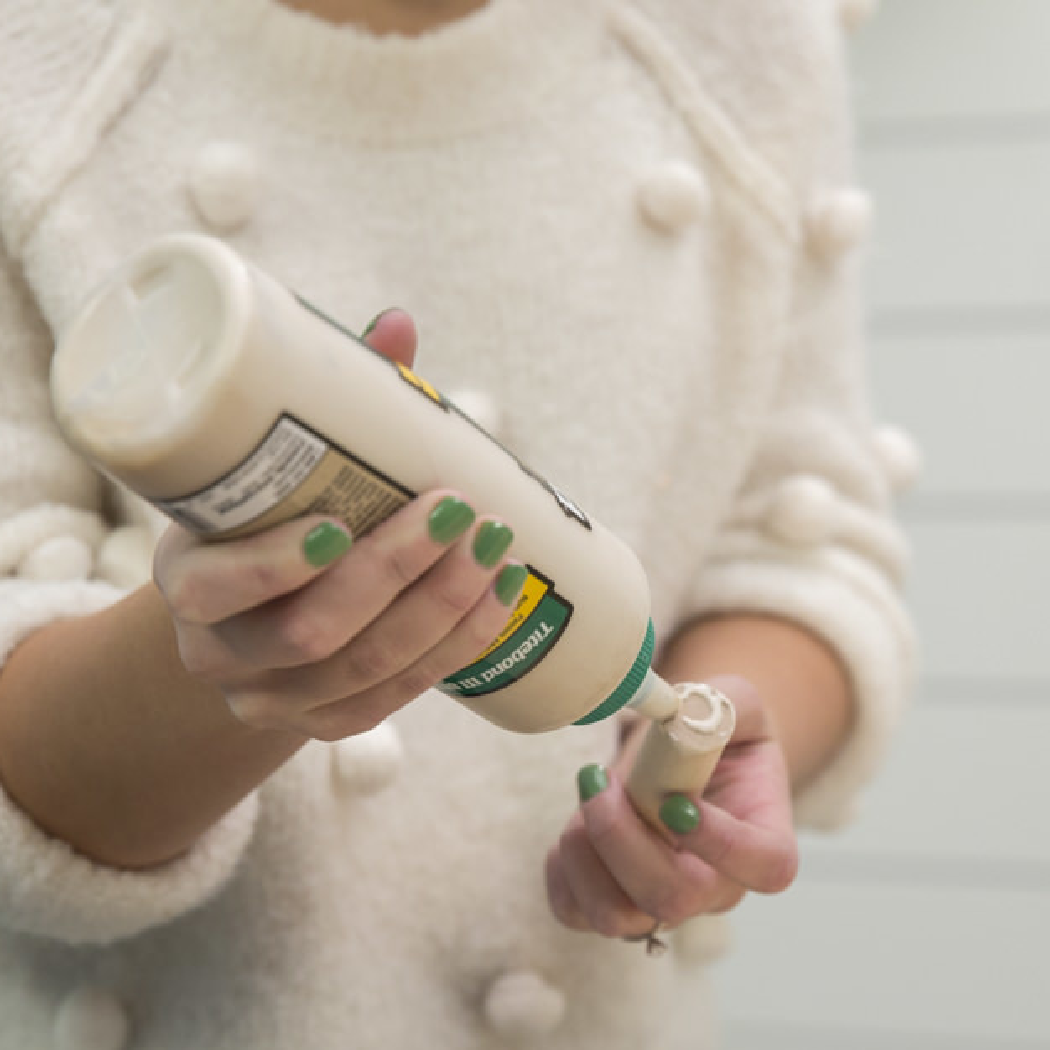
I'd like to know the width of the glue bottle at pixel (346, 457). A rough figure will do. Don't use digits.
=> seven centimetres
Along whichever side is longest, how long is the glue bottle at pixel (346, 457)? A rough figure will do. Don't use digits.
=> twenty centimetres
For this image, determine the depth of the glue bottle at pixel (346, 457). A rough figure will do. Don't use digits.
=> seventy-eight centimetres
